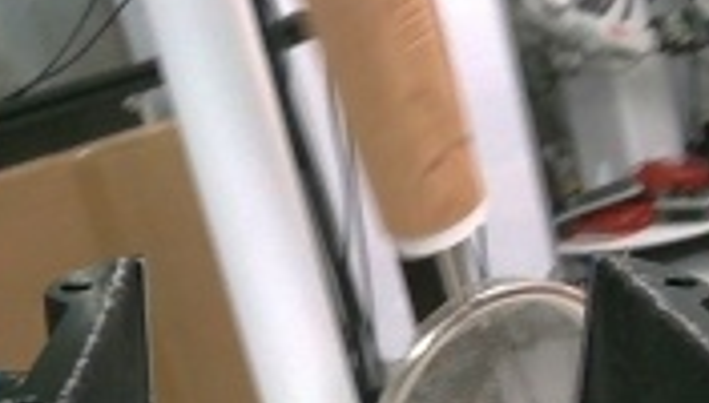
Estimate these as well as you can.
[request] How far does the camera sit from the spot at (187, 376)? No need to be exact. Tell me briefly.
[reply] Estimated at 195 cm.
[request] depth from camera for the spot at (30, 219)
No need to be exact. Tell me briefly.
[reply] About 179 cm from the camera.
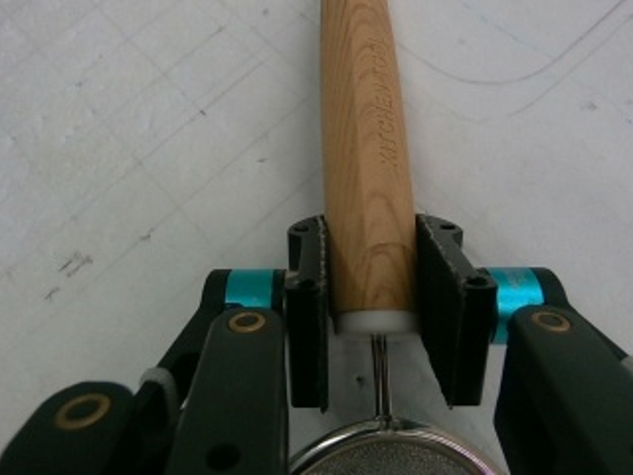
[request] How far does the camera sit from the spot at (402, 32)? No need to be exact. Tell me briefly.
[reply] Estimated at 13 cm.
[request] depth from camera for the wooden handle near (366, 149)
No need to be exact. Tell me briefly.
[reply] About 9 cm from the camera.
